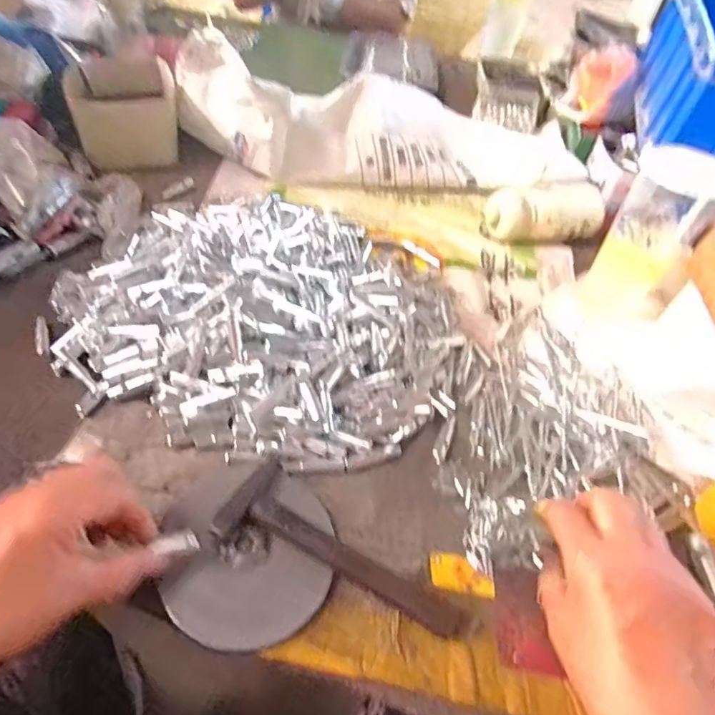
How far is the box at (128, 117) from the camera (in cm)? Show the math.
Edges: (65, 99), (176, 99)
True span ≈ 17.0 cm
Span in pixels = 176 - 65 = 111 px
Focal length ≈ 520 px
Depth = focal length · true span / span in pixels = 520 · 17.0 / 111 = 79.6 cm
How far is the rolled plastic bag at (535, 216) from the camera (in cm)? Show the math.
Edges: (481, 213), (605, 209)
True span ≈ 16.1 cm
Span in pixels = √((605 - 481)² + (213 - 209)²) = 124 px
Depth = focal length · true span / span in pixels = 520 · 16.1 / 124 = 67.5 cm
